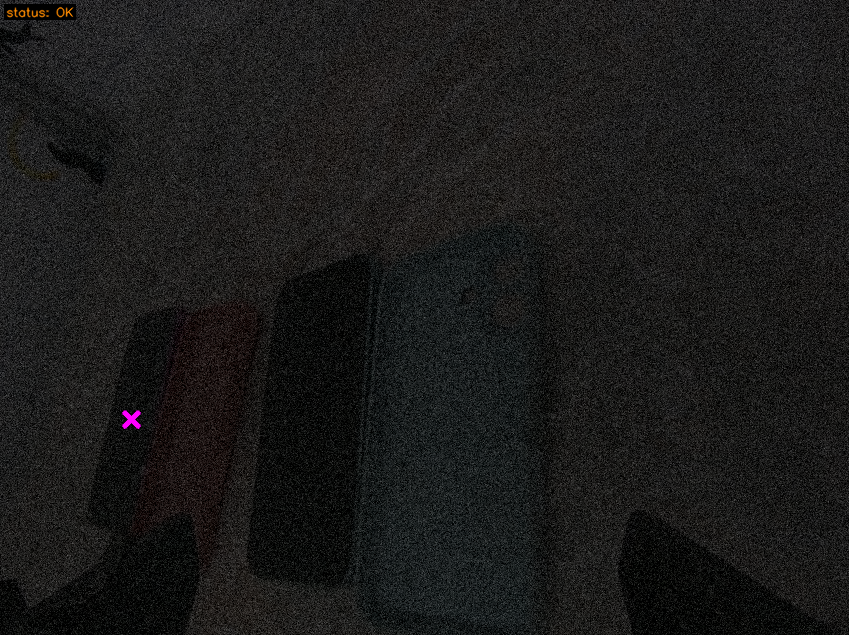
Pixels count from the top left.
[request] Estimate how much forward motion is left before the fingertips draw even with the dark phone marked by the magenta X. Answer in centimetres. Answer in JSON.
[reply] {"estimate_cm": 23.5}
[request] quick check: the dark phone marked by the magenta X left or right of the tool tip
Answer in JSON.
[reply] {"estimate": "left"}
